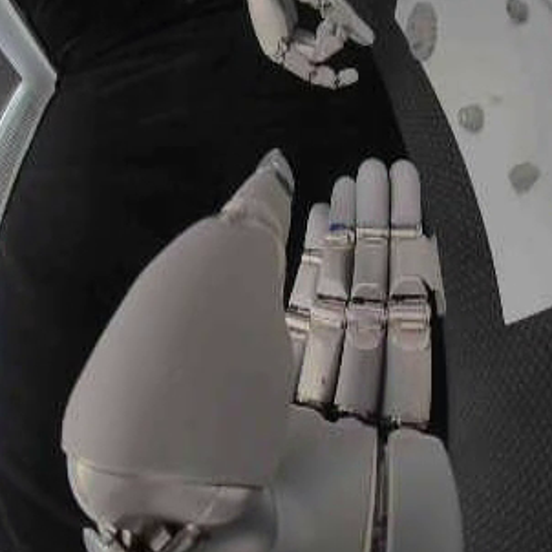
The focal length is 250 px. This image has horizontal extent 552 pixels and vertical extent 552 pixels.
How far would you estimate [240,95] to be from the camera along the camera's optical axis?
898mm

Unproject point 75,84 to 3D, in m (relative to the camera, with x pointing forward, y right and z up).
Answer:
(1.114, -1.306, 1.012)

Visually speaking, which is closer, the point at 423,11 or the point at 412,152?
the point at 423,11

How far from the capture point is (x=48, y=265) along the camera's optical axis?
76.7 cm

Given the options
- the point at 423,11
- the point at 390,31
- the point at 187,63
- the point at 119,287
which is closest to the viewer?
the point at 423,11

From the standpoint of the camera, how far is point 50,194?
0.872 meters

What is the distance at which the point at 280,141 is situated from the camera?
32.13 inches

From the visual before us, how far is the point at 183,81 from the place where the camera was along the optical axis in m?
0.966

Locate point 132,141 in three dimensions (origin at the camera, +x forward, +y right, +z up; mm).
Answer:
(898, -611, 463)

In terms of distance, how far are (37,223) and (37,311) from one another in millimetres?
398

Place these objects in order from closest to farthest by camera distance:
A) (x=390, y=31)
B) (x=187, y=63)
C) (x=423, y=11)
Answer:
1. (x=423, y=11)
2. (x=390, y=31)
3. (x=187, y=63)

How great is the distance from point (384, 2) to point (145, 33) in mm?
1544

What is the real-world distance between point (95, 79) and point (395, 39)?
5.409 ft

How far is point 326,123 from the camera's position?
818 mm

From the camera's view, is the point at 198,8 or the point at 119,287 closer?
the point at 119,287

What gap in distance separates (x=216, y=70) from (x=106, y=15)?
3.447 ft

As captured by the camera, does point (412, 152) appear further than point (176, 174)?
No

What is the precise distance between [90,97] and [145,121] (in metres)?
0.579

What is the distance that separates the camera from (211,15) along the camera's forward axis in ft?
3.626

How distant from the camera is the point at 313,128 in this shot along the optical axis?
0.817 m

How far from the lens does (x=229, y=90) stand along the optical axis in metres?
0.912

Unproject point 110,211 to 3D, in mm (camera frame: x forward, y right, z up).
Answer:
(815, -634, 197)

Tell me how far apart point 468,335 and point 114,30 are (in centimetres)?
208.9
